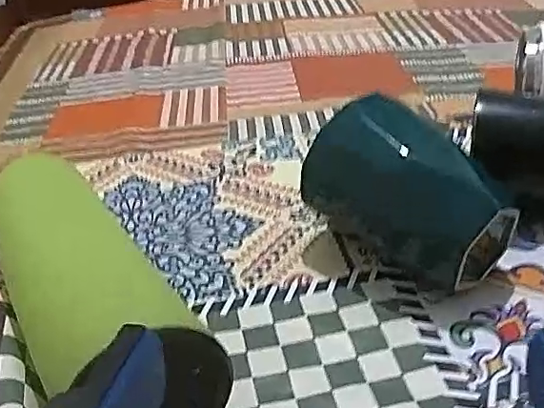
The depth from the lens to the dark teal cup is 10.0 inches.
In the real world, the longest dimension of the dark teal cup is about 4.0 inches.
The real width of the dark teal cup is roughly 2.5 inches.
